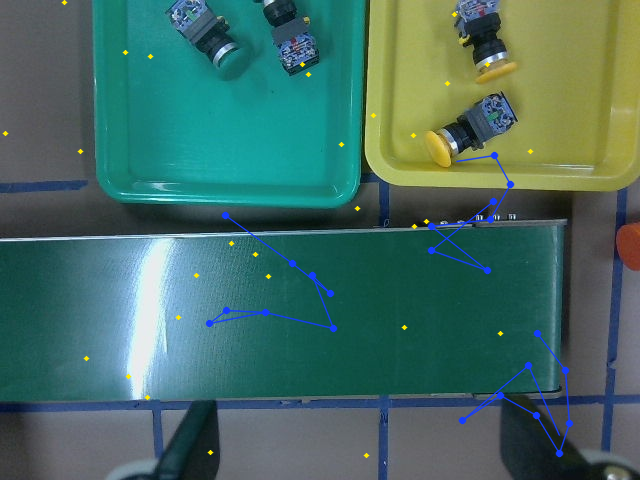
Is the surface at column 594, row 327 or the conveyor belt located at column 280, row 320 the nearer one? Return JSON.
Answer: {"answer": "conveyor belt located at column 280, row 320"}
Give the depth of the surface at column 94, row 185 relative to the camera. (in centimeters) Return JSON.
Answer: {"answer_cm": 47.0}
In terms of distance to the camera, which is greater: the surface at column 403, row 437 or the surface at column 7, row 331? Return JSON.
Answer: {"answer": "surface at column 403, row 437"}
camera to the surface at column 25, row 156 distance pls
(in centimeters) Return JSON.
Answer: {"answer_cm": 46.9}
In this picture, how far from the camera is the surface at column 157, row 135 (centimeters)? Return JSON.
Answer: {"answer_cm": 46.1}
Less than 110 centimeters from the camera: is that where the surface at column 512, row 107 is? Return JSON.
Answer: {"answer": true}
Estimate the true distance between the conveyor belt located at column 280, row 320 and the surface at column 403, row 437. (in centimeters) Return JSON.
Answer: {"answer_cm": 20.4}
